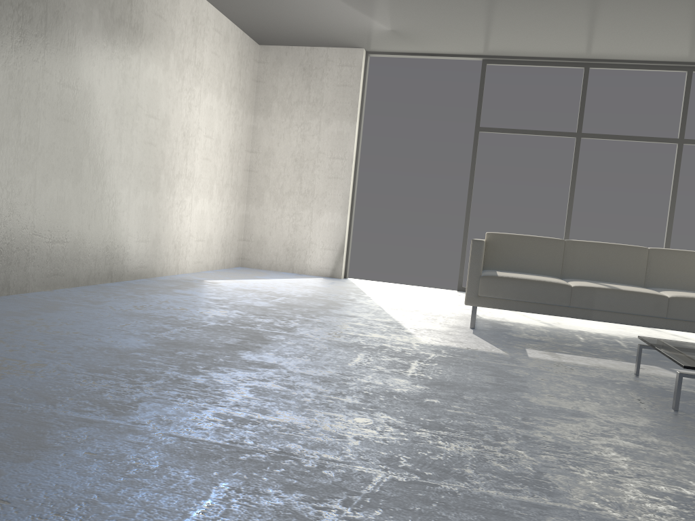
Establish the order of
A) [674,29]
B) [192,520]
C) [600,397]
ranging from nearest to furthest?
[192,520] < [600,397] < [674,29]

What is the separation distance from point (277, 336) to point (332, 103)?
4.06m

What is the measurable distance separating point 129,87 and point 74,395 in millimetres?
3203

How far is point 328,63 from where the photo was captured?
656cm

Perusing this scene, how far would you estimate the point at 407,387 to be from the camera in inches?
92.5

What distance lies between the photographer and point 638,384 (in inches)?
110

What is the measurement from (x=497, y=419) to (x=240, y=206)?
5.08 meters

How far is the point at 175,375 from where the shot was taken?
2.21 m

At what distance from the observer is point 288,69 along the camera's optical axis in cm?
666

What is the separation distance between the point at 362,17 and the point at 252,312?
316 centimetres

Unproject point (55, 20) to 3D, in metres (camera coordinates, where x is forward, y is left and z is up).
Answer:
(3.67, 1.78, 1.47)

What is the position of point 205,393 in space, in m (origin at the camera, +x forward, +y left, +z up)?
(2.02, 0.48, -0.45)

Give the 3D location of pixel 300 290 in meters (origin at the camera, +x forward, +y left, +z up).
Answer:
(5.18, 0.41, -0.26)

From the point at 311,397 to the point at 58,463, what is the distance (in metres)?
0.90

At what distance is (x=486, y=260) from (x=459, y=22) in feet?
7.53

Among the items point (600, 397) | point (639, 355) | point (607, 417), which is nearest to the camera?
point (607, 417)

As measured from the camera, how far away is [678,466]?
1767mm

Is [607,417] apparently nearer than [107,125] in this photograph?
Yes

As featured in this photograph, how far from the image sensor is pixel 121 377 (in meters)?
2.11

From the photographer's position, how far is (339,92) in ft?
21.5

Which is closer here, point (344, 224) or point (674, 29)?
point (674, 29)

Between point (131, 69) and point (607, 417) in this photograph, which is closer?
point (607, 417)

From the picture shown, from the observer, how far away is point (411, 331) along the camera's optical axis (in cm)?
366
